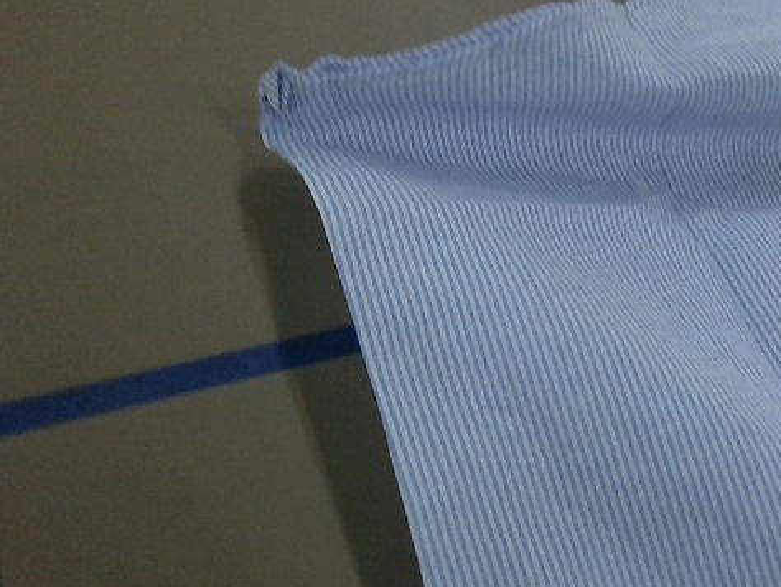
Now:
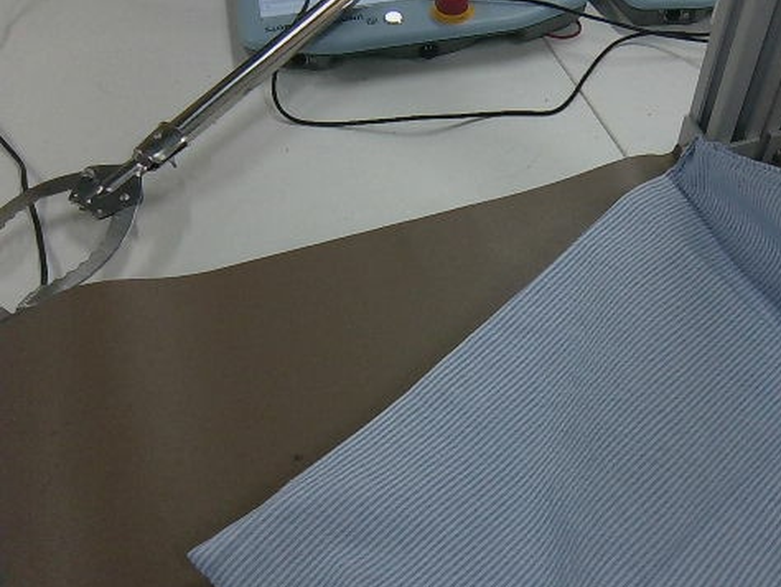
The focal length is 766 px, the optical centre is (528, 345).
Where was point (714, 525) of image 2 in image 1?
out of view
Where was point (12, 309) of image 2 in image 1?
out of view
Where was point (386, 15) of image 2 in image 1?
out of view
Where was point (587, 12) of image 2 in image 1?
out of view
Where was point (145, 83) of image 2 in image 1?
out of view
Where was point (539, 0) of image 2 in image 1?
out of view
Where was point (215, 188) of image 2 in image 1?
out of view
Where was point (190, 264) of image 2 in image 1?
out of view
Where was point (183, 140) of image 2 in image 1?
out of view
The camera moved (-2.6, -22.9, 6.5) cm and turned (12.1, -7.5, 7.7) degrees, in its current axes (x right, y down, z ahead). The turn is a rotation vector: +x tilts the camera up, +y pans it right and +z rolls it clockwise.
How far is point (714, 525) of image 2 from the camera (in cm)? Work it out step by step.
Same point in image 1: out of view, so can't triangulate
Depth ≈ 31.1 cm
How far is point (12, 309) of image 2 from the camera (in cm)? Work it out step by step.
Same point in image 1: out of view, so can't triangulate
Depth ≈ 48.9 cm
